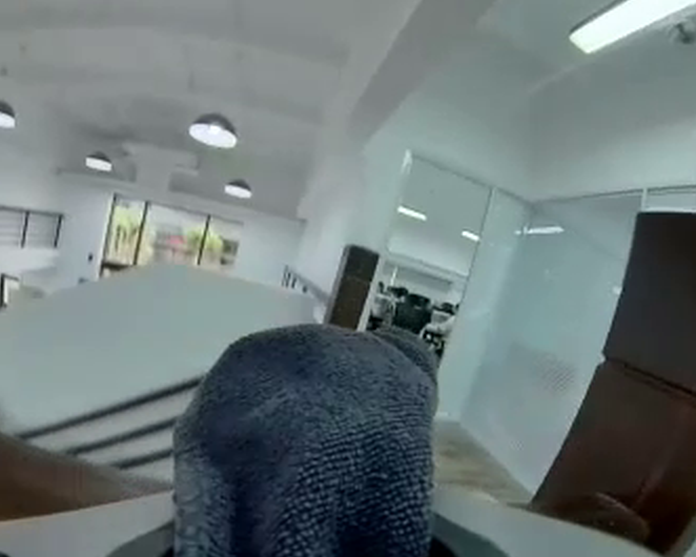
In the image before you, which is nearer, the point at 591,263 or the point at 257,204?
the point at 591,263

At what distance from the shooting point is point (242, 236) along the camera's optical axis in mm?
7027

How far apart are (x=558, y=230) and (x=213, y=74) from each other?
4.267m

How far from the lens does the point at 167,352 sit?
1403 millimetres

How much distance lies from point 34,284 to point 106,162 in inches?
141.78

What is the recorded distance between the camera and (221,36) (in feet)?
9.556

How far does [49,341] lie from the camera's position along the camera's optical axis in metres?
1.268

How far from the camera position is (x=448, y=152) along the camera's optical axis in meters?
2.702

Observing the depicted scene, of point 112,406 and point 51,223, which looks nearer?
point 112,406

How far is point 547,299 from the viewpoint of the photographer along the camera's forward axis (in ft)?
8.023

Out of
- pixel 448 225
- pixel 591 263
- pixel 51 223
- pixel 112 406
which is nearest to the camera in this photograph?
pixel 112 406

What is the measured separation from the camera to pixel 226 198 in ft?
22.549

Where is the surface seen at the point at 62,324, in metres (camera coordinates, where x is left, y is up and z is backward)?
(1.496, -0.197, -1.286)

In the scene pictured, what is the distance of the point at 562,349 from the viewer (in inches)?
85.71

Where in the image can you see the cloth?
(301,488)

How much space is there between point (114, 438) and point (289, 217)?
630.1cm

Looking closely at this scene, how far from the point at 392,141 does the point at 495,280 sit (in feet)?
5.199

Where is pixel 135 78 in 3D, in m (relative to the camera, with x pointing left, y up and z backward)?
(2.916, 2.962, -3.677)

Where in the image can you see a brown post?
(682, 360)
